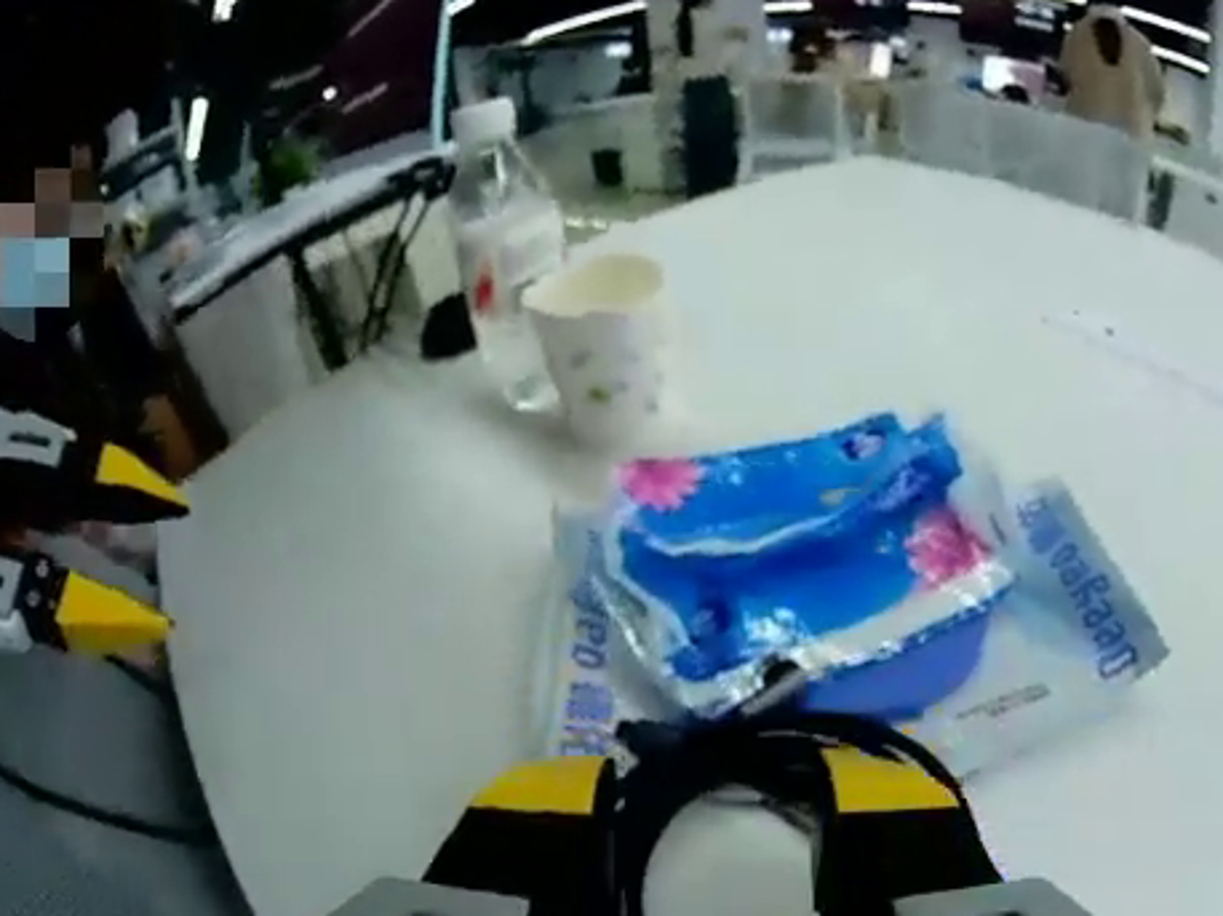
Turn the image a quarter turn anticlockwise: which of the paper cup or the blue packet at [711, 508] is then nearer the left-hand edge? the paper cup
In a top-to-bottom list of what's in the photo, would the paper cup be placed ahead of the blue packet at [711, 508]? yes
